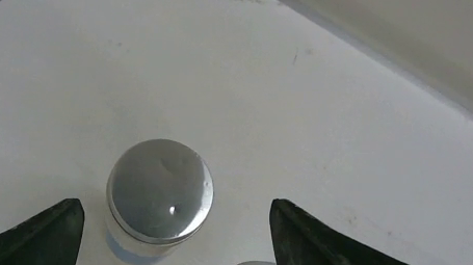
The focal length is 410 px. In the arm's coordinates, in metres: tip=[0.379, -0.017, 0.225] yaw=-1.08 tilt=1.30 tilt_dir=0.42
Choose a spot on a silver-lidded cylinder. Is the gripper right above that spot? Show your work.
Silver-lidded cylinder: pixel (159, 193)
Where the gripper would land: (143, 249)
Gap right in the image ≈ 0.006 m
Gap up in the image ≈ 0.028 m
Image right, in the arm's axes = (cos(yaw), sin(yaw)) = (cos(-1.08), sin(-1.08)) = (0.471, -0.882)
Image up, in the arm's axes = (-sin(yaw), cos(yaw)) = (0.882, 0.471)
Move = gap right × image right + gap up × image up = 0.006 × (0.471, -0.882) + 0.028 × (0.882, 0.471) = (0.028, 0.008) m
Target = tip + move = (0.379, -0.017) + (0.028, 0.008) = (0.407, -0.009) m
Length of the move = √(0.028² + 0.008²) = 0.029 m
Lined up (within 0.02 m)? 0.029 ≥ 0.02, so no
